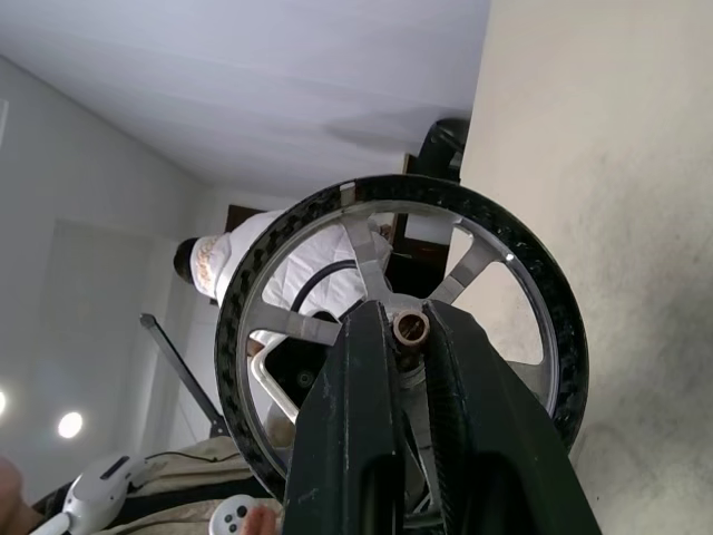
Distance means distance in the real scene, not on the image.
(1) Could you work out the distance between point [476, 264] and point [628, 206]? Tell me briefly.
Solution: About 17.0 centimetres.
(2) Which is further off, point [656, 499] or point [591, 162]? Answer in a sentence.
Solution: I'd go with point [591, 162].
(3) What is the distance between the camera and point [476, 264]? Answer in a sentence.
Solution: The camera is 12.6 centimetres from point [476, 264].
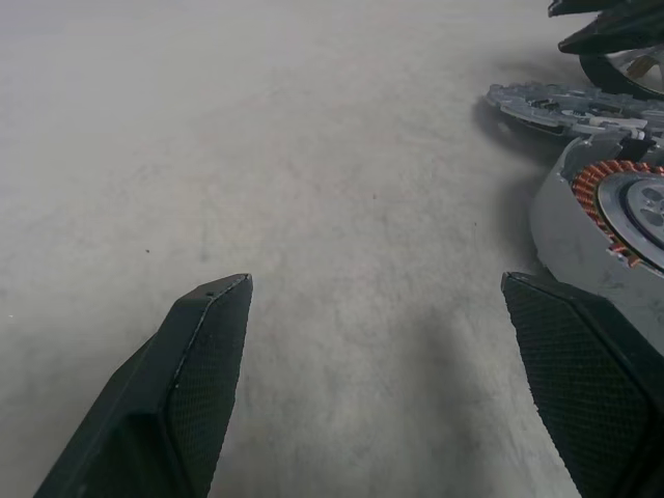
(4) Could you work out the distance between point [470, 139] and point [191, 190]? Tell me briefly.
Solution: About 11.5 centimetres.
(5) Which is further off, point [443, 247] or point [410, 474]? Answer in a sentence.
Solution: I'd go with point [443, 247].
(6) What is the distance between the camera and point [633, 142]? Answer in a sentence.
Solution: The camera is 14.1 centimetres from point [633, 142].
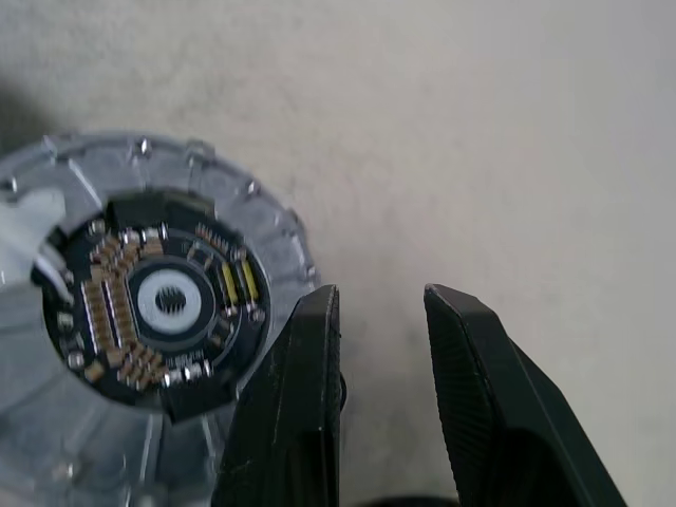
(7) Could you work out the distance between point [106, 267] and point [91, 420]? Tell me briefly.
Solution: About 3.3 centimetres.
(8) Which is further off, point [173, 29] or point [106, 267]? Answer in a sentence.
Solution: I'd go with point [173, 29].
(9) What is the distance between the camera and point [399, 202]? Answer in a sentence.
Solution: The camera is 16.4 centimetres from point [399, 202].
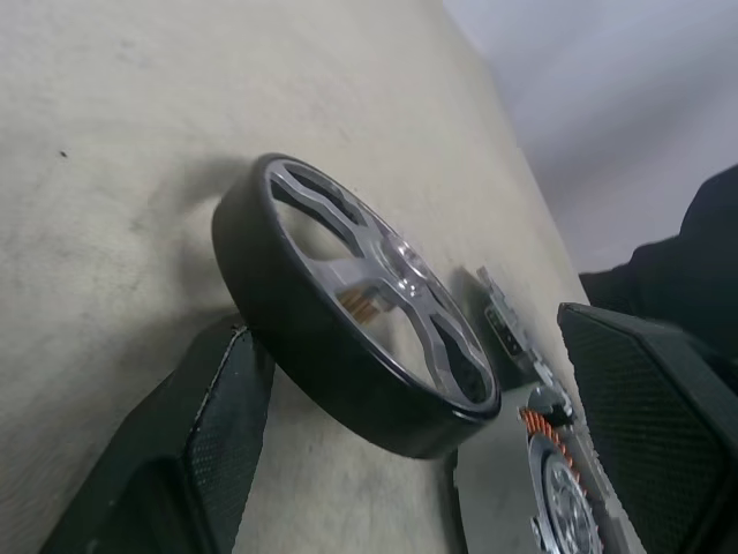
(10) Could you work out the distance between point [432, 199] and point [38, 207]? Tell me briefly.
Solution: About 18.7 centimetres.
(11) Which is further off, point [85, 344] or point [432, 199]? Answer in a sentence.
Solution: I'd go with point [432, 199].
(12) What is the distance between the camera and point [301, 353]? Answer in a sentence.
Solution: The camera is 8.0 centimetres from point [301, 353].
